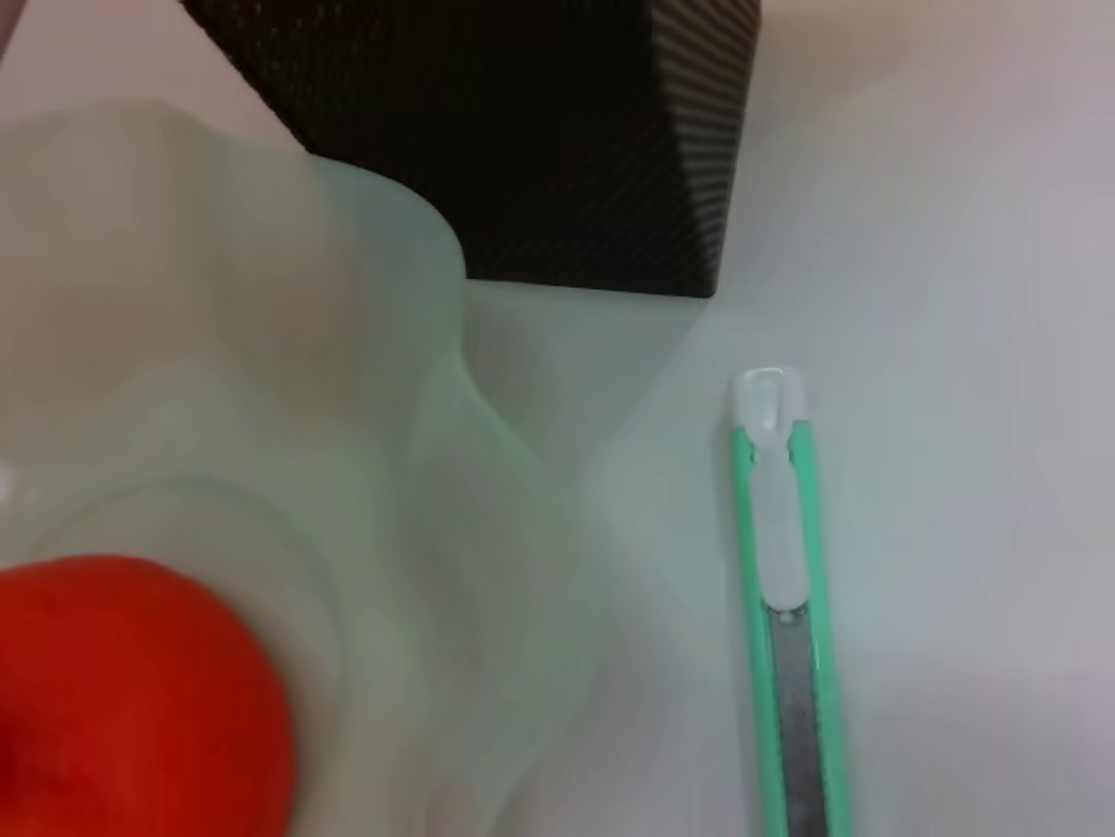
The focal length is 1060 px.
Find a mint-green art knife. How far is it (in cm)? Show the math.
Pixel: (798, 728)
Edge pixels: (745, 608), (826, 600)
Apparent size = √((826 - 745)² + (608 - 600)²) = 81 px
True size ≈ 1.5 cm
Distance = focal length × true size / apparent size = 1060 × 1.5 / 81 = 19.6 cm
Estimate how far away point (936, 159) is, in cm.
22.6
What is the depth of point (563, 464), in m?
0.228
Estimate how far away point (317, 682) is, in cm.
22.6
